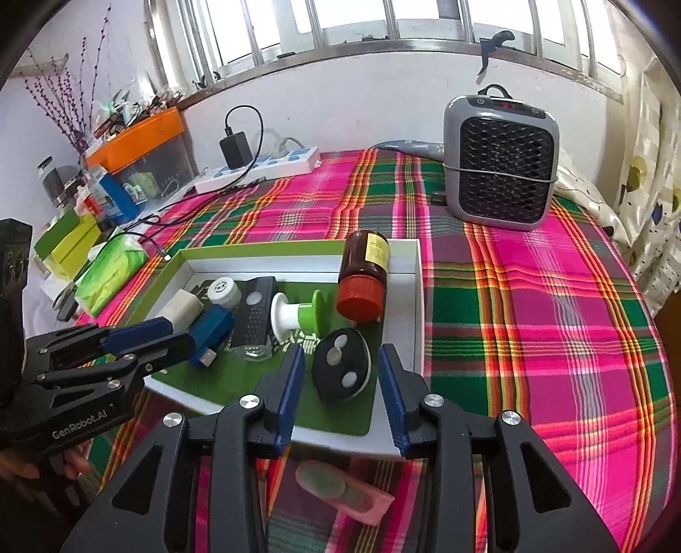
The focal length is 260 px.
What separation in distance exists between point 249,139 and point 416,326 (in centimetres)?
55.4

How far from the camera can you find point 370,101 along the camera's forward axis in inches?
15.52

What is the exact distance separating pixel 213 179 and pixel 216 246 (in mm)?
292

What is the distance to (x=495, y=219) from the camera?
218mm

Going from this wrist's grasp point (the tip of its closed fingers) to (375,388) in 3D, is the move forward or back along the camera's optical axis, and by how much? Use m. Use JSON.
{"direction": "forward", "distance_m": 0.019}

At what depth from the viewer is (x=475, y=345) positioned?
15.5cm

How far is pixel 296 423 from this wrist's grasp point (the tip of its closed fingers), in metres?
0.054

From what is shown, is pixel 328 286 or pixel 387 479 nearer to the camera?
pixel 387 479

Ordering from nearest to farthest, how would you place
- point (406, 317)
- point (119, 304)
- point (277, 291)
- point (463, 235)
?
point (406, 317) < point (277, 291) < point (463, 235) < point (119, 304)

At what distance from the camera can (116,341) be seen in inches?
4.92

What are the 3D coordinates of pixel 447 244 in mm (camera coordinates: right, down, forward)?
(100, -38, 227)

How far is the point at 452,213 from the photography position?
24.6 cm

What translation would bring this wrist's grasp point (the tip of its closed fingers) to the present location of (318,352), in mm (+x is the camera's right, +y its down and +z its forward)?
(-14, 5, 30)

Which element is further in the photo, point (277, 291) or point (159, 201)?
point (159, 201)

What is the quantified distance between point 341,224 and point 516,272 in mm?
180

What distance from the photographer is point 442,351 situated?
0.158 meters

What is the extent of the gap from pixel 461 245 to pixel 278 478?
0.233m

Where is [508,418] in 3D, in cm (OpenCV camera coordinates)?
(5.5, 4.3, 6.3)

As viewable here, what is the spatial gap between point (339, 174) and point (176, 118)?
1.510ft

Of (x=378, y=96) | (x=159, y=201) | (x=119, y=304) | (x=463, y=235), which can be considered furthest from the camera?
(x=159, y=201)

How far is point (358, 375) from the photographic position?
0.134 m

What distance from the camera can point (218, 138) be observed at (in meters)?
0.514

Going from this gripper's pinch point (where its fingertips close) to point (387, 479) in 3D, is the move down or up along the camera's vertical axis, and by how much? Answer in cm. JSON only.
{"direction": "down", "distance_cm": 6.7}

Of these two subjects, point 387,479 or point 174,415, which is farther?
point 387,479

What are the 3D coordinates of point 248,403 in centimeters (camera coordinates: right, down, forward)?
(-3.0, 3.9, 7.7)

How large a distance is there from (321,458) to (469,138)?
26.1 centimetres

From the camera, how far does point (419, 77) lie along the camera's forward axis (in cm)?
33.5
